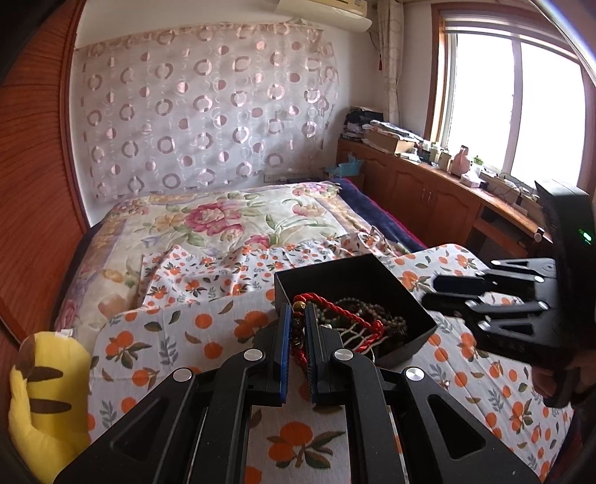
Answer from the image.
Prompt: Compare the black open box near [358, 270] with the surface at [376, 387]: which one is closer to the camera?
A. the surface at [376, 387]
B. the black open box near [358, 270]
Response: A

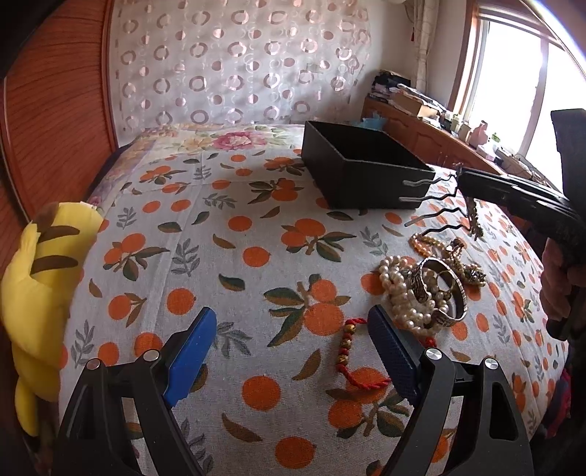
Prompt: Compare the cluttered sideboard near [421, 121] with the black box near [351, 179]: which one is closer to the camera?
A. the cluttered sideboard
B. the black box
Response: B

